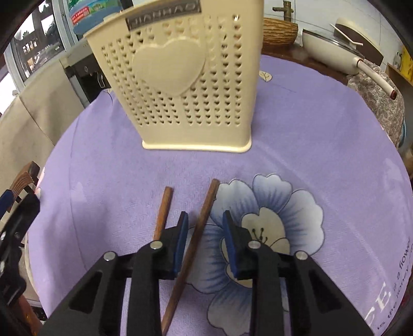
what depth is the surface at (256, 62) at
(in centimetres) Approximately 8 centimetres.
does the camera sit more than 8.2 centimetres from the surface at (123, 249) yes
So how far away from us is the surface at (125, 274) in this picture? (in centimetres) I'd estimate 7 centimetres.
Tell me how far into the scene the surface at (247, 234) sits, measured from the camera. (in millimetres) The depth is 90 millimetres.
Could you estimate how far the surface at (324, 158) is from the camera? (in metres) Roughly 0.14 metres from the viewpoint.
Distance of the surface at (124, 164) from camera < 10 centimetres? no
